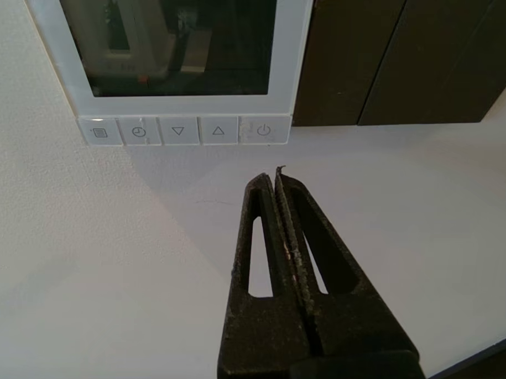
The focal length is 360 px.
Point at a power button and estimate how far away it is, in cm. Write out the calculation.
Location: (263, 131)
Edges: (240, 131), (290, 129)
Size in the image = sqrt((290 - 240)**2 + (131 - 129)**2) = 50 px
Actual size ~ 2.0 cm
Depth = focal length * actual size / size in the image = 360 * 2.0 / 50 = 14.4 cm
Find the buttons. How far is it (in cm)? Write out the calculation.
Location: (180, 131)
Edges: (161, 131), (198, 131)
Size in the image = 198 - 161 = 37 px
Actual size ~ 1.6 cm
Depth = focal length * actual size / size in the image = 360 * 1.6 / 37 = 15.6 cm
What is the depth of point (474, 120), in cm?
15.5
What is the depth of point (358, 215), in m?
0.231
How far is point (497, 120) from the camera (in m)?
0.174
